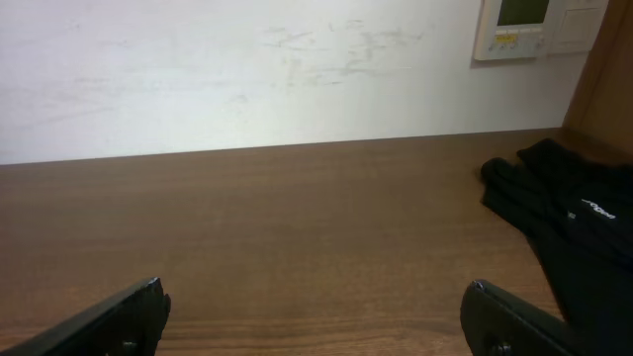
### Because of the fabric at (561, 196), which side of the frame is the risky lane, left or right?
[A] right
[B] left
A

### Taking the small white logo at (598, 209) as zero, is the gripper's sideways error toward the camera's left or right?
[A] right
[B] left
B

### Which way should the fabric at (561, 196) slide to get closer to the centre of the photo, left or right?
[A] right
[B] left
B

